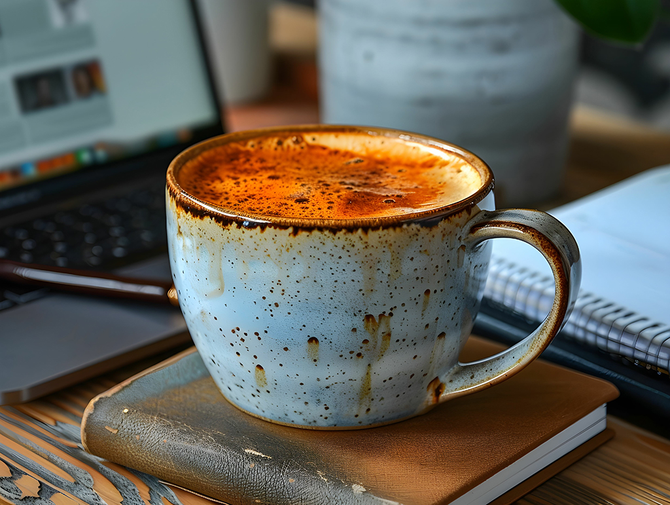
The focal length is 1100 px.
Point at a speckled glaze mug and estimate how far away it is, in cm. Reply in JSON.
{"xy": [351, 286], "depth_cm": 32.3}
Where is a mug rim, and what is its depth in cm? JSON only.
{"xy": [324, 224], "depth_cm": 31.6}
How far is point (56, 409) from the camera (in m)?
0.396
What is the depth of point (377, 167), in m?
0.384
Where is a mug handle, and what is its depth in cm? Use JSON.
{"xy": [559, 313], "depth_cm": 33.1}
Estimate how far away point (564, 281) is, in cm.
32.7
